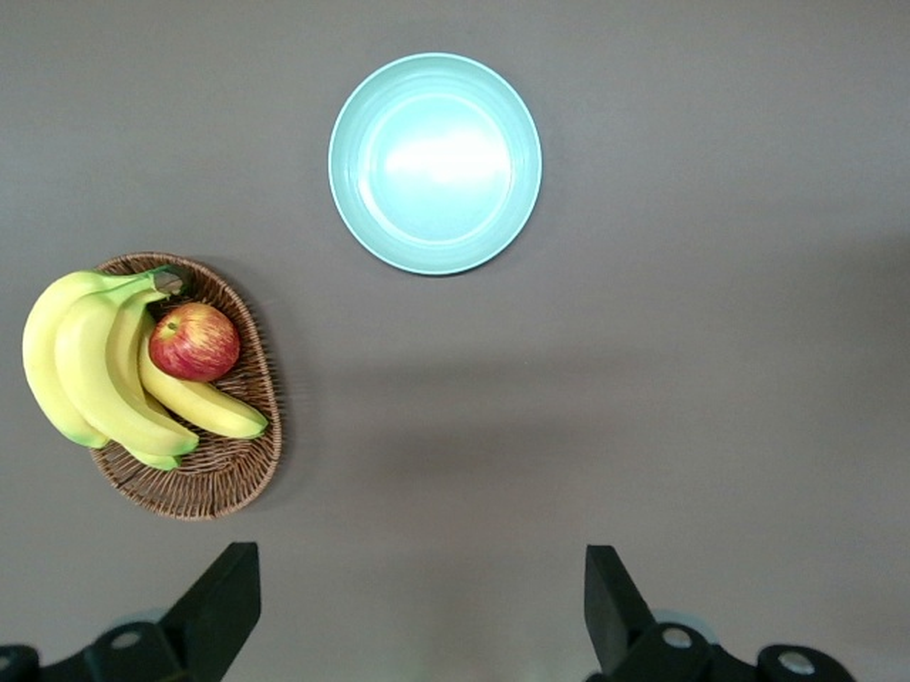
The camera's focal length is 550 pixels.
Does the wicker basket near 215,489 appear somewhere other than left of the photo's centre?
no
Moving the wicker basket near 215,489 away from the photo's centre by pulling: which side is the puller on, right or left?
left
